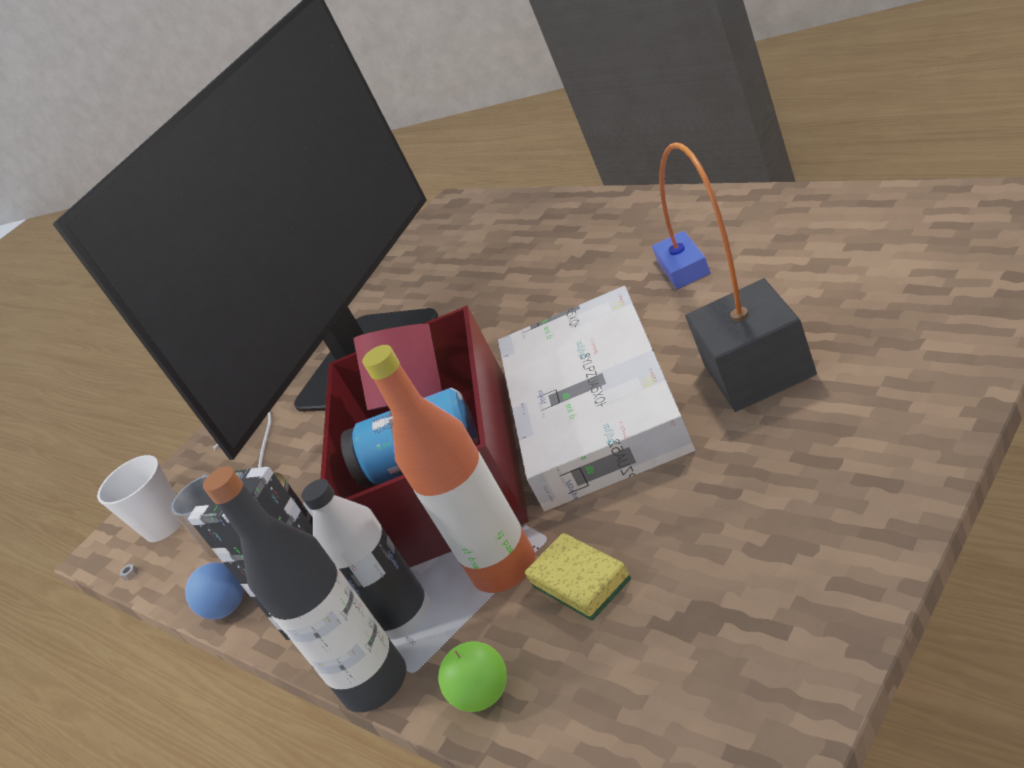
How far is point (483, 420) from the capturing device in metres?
1.19

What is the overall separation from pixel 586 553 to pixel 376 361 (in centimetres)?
29.7

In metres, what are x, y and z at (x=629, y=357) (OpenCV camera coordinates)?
(0.139, -0.031, 1.287)

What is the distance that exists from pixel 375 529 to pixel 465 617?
13.8cm

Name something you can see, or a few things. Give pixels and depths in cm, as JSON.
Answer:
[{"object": "box", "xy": [589, 400], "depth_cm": 125.4}, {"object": "ball", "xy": [213, 591], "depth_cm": 126.3}]

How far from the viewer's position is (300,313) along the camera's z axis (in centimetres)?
151.3

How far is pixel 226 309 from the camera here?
139.7cm

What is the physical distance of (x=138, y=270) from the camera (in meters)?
1.28

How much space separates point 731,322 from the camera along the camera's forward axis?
3.973ft

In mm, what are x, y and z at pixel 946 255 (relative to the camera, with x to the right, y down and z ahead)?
(513, -152, 1284)

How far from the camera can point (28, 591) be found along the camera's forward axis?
2761 millimetres

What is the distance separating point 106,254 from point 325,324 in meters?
0.37

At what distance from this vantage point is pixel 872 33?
3.27 meters

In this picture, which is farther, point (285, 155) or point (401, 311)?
point (401, 311)

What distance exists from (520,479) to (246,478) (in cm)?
32.0

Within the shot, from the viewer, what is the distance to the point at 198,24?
4.28 metres

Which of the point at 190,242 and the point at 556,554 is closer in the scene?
the point at 556,554

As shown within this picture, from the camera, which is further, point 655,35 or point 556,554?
point 655,35
